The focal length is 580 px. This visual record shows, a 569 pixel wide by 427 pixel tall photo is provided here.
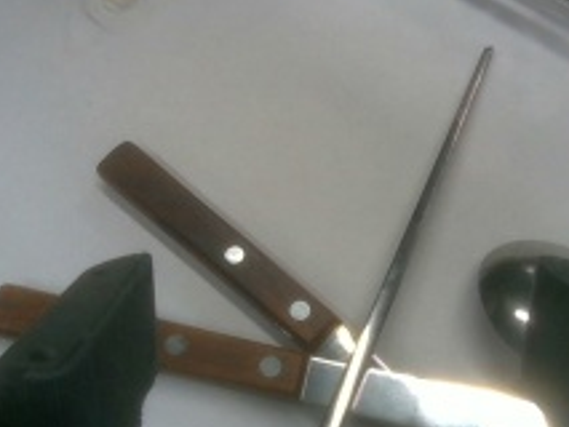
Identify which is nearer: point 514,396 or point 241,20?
point 514,396

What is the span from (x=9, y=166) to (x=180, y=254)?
0.253ft

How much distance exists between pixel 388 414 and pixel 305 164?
3.51 inches

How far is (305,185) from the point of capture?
197 mm

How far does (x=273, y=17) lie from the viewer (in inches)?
9.44

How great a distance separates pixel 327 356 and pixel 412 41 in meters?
0.131

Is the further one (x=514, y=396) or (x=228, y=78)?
(x=228, y=78)

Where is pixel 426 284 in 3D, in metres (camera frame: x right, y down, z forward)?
(0.043, 0.022, 0.174)

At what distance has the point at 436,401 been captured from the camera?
149mm

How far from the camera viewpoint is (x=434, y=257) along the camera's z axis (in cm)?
17.9

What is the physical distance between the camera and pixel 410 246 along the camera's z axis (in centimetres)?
18.1

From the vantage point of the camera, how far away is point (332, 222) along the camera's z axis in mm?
188

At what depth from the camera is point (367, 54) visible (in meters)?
0.224

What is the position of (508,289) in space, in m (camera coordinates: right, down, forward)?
(0.063, 0.022, 0.162)

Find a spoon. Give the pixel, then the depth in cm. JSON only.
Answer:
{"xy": [508, 281], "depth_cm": 16.4}

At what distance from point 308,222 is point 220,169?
0.038m

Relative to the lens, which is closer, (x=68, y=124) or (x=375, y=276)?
(x=375, y=276)

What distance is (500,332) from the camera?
153 millimetres
